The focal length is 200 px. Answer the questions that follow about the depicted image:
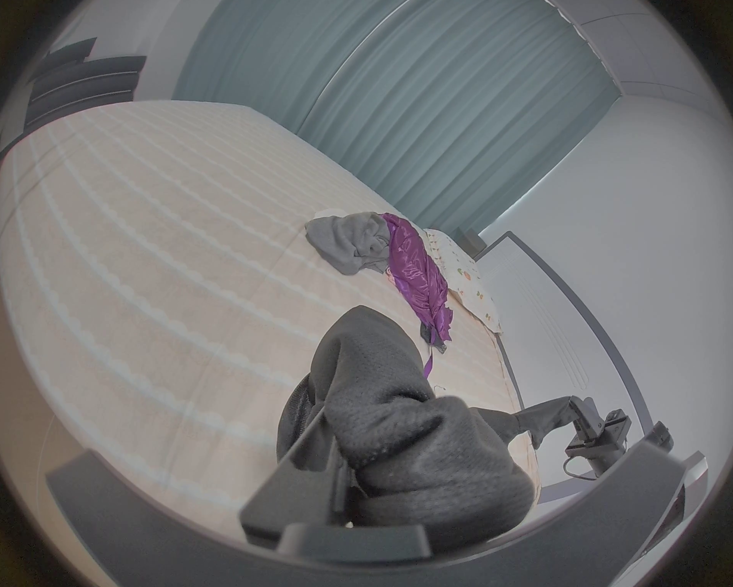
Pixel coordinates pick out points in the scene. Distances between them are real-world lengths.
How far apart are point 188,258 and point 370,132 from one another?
5.038 feet

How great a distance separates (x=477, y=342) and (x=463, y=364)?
0.227 m

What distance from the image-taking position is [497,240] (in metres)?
1.265

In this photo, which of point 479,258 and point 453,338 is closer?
point 453,338

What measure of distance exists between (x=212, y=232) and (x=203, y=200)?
9.5cm

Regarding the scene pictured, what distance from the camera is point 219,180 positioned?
1.171ft

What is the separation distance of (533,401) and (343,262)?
87.6cm

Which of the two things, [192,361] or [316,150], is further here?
[316,150]

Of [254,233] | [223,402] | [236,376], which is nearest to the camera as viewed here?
[223,402]

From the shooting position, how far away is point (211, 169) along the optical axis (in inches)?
14.15

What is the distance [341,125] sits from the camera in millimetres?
1209

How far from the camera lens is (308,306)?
328 millimetres

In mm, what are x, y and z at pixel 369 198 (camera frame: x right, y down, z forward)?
(17, -518, 1024)

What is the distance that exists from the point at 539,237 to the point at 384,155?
122.4 cm

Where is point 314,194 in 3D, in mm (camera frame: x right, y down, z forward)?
(-172, -332, 613)

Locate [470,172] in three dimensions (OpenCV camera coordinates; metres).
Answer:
(0.810, -0.944, 1.300)

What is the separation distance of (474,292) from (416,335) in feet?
1.761

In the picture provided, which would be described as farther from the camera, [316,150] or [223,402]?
[316,150]

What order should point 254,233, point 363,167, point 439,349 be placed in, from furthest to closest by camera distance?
point 363,167 → point 439,349 → point 254,233

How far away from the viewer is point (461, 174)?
1.325 m

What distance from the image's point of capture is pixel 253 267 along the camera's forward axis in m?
0.299

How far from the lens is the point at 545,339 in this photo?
0.677m

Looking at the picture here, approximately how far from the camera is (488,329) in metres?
0.889
